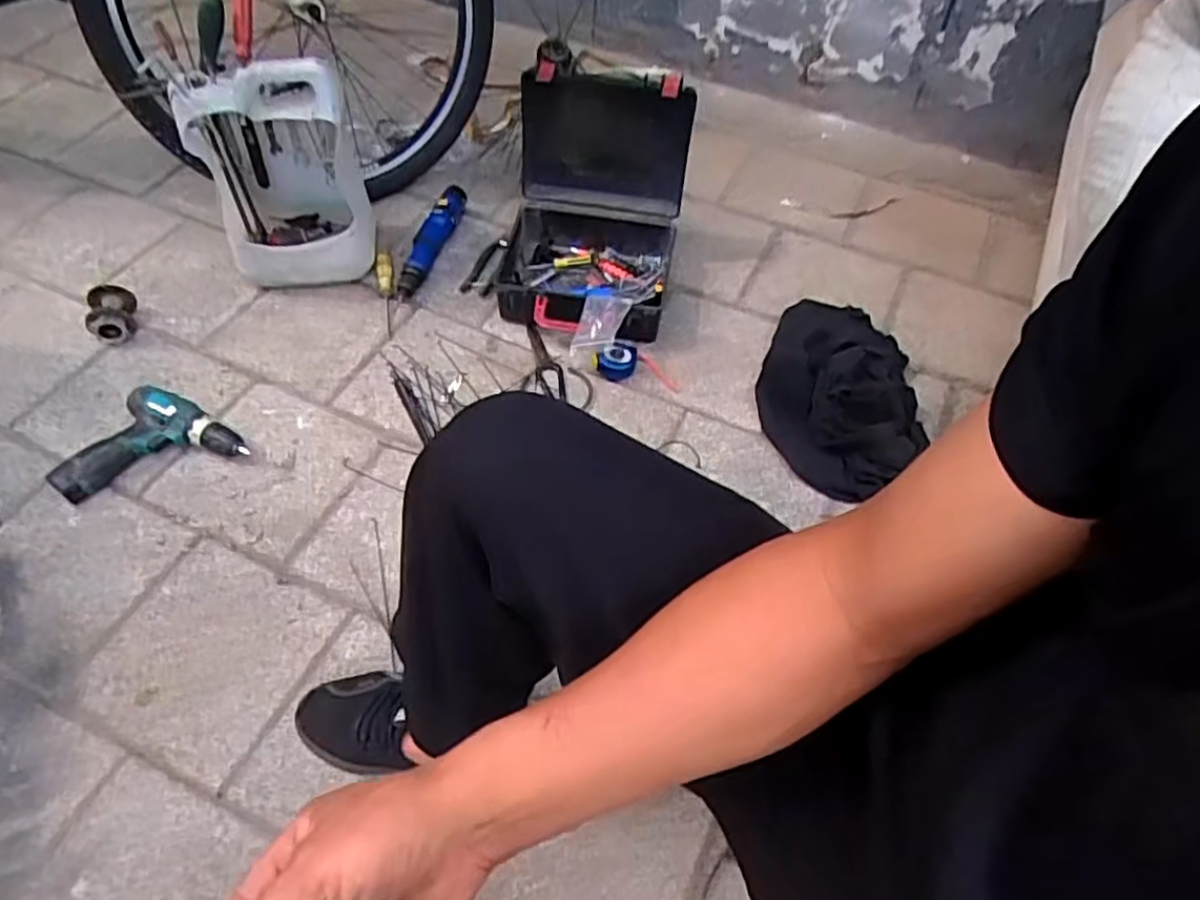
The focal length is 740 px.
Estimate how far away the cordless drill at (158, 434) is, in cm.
107.4
